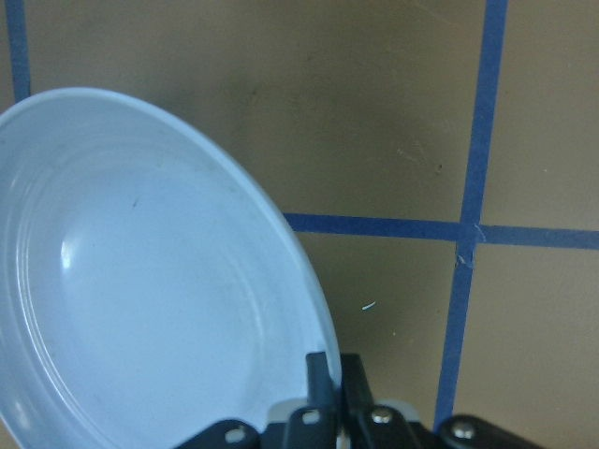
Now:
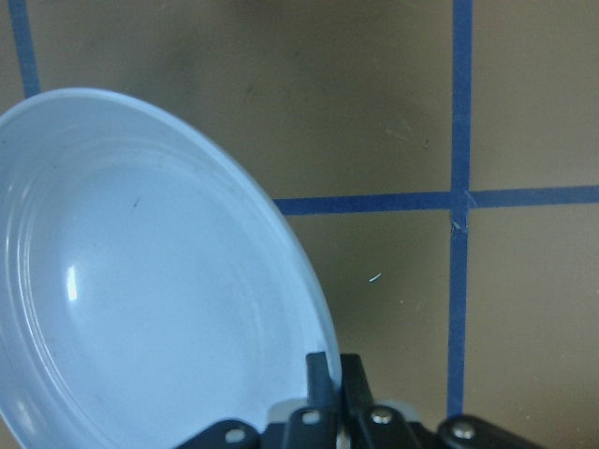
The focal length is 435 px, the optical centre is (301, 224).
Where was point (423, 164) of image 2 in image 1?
[433, 190]
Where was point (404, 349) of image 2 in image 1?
[392, 383]
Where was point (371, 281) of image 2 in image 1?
[364, 308]
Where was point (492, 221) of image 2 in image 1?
[501, 258]
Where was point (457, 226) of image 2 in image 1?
[462, 261]
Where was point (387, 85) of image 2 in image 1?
[403, 102]
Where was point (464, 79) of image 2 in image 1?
[487, 104]
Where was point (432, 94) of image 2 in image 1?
[451, 117]
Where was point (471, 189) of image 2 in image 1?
[481, 222]
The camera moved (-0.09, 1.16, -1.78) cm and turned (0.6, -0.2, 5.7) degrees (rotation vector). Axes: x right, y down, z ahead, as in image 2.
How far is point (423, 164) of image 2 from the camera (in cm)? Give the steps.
Match in image 1: (433, 190)
Lens distortion: small
Corrected for the turn = (433, 190) rotated by (-0.6, 0.2, -5.7) degrees = (431, 182)
Disparity in y = 182 − 164 = 18 px
Pixels from centre = 182 − 224 = -42 px
Depth = (focal length × move down − pixels from centre × move ahead) / disparity = (435 × 1.16 − (-42) × (-1.78)) / 18 = (504.6 − 74.76) / 18 = 429.84 / 18 = 23.9 cm
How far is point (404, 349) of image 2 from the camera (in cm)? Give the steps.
Match in image 1: (392, 383)
Lens distortion: small
Corrected for the turn = (392, 383) rotated by (-0.6, 0.2, -5.7) degrees = (410, 378)
Disparity in y = 378 − 349 = 29 px
Pixels from centre = 378 − 224 = 154 px
Depth = (focal length × move down − pixels from centre × move ahead) / disparity = (435 × 1.16 − 154 × (-1.78)) / 29 = (504.6 − (-274.12)) / 29 = 778.72 / 29 = 26.9 cm
